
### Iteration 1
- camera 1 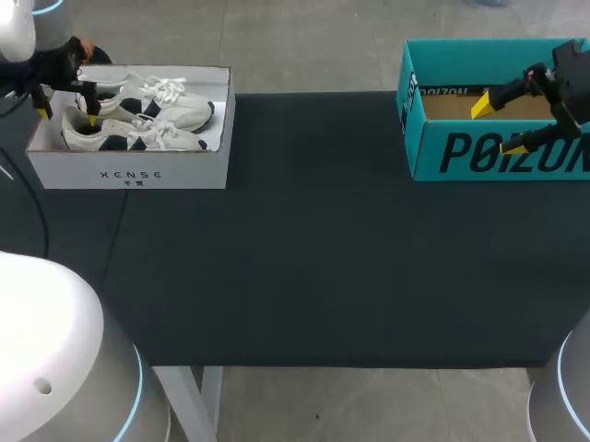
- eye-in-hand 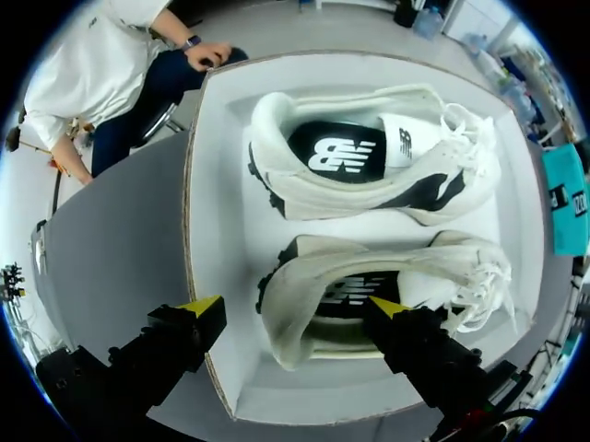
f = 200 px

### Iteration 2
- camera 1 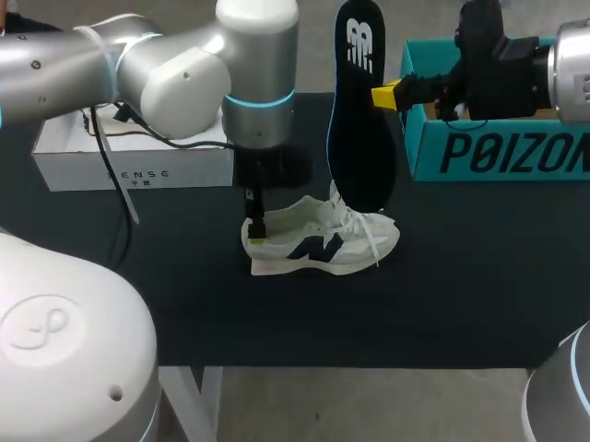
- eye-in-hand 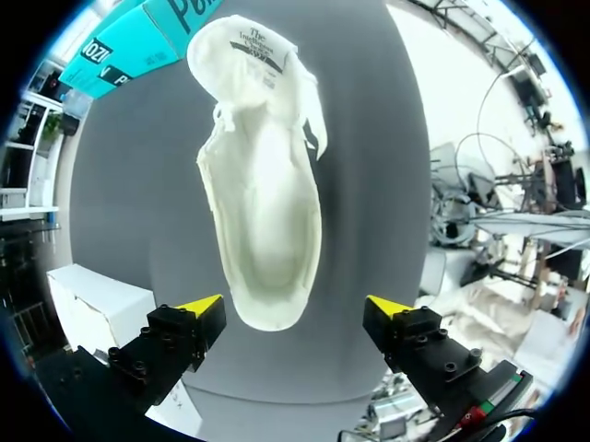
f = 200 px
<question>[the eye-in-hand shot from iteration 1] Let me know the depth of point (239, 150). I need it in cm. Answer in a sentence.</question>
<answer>The depth is 19.3 centimetres.</answer>
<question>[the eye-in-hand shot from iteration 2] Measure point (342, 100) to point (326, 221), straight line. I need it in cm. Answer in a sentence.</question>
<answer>It comes to 16.1 centimetres.</answer>
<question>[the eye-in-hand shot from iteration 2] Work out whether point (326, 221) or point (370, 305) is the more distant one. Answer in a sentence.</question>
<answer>Point (326, 221) is further away.</answer>
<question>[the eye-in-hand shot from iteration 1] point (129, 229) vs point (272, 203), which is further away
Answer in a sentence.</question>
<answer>That's point (129, 229).</answer>
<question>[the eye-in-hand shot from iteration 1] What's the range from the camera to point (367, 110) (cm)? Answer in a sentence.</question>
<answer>Its depth is about 12.6 centimetres.</answer>
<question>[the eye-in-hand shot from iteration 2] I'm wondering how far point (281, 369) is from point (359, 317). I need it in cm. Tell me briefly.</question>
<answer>Estimated: 14.2 centimetres.</answer>
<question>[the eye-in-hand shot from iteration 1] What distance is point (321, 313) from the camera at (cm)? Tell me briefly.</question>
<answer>About 15.5 centimetres.</answer>
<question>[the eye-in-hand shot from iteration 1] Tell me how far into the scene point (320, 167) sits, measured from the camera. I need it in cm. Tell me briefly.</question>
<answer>15.4 centimetres.</answer>
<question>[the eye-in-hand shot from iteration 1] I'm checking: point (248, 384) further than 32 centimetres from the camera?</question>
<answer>no</answer>
